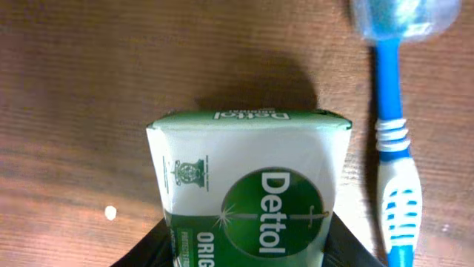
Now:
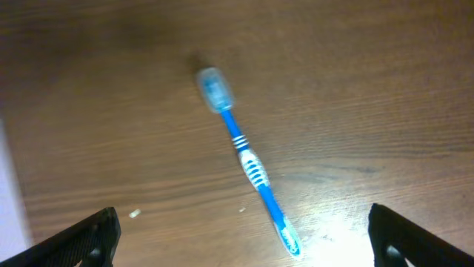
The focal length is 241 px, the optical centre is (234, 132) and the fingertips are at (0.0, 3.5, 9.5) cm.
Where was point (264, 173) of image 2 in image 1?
[418, 225]
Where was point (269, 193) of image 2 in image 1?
[408, 263]
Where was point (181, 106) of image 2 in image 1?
out of view
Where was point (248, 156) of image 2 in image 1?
[407, 179]
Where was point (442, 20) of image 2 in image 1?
out of view
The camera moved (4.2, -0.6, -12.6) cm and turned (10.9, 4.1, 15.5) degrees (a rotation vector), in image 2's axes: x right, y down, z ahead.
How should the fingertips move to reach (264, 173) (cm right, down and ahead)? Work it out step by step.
In image 1: (418, 225)
Lens distortion: small
With the camera's turn undone = (418, 225) rotated by (-10.9, -4.1, -15.5) degrees = (428, 221)
Disparity in x = 428 - 264 = 164 px
Pixels from centre = 428 - 234 = 194 px
Depth = (focal length × move right - pixels from centre × move ahead) / disparity = (241 × 4.2 - 194 × (-12.6)) / 164 = (1012.2 - (-2444.4)) / 164 = 3456.6 / 164 = 21.1 cm
Right of the camera = (x - centre x) × depth / focal length = (264 - 234) × 21.1 / 241 = 2.6 cm
Down from the camera = (y - centre y) × depth / focal length = (173 - 132) × 21.1 / 241 = 3.6 cm
From the fingertips = (right, down, depth) - fingertips = (2.6, 3.6, 21.1) - (0.0, 3.5, 9.5) = (2.6, 0.1, 11.6) cm
Is that point where the fingertips would close? no
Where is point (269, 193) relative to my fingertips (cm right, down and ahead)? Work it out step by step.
In image 1: (408, 263)
Lens distortion: small
With the camera's turn undone = (408, 263) rotated by (-10.9, -4.1, -15.5) degrees = (436, 264)
Disparity in x = 436 - 269 = 167 px
Pixels from centre = 436 - 234 = 202 px
Depth = (focal length × move right - pixels from centre × move ahead) / disparity = (241 × 4.2 - 202 × (-12.6)) / 167 = (1012.2 - (-2545.2)) / 167 = 3557.4 / 167 = 21.3 cm
Right of the camera = (x - centre x) × depth / focal length = (269 - 234) × 21.3 / 241 = 3.1 cm
Down from the camera = (y - centre y) × depth / focal length = (193 - 132) × 21.3 / 241 = 5.4 cm
From the fingertips = (right, down, depth) - fingertips = (3.1, 5.4, 21.3) - (0.0, 3.5, 9.5) = (3.1, 1.9, 11.8) cm
Is that point where the fingertips would close? no
